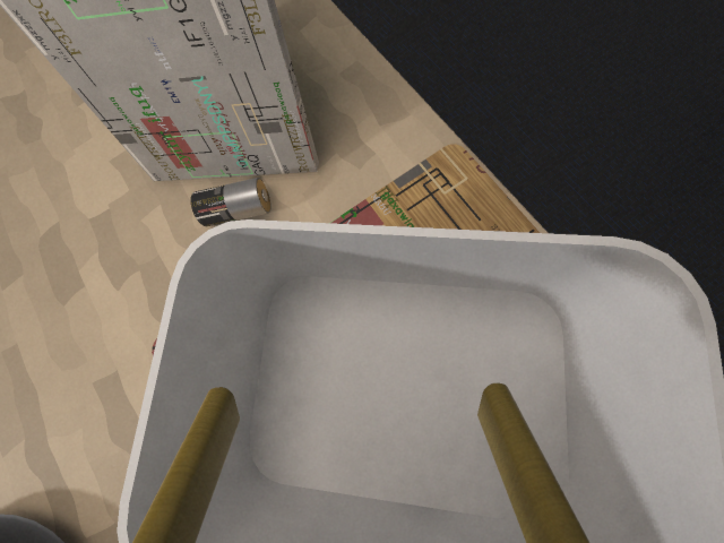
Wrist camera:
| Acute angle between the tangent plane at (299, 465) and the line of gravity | 90 degrees |
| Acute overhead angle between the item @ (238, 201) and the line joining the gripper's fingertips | 9 degrees |
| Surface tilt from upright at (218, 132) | 18 degrees |
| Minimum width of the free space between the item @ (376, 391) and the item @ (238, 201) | 0.062 m |
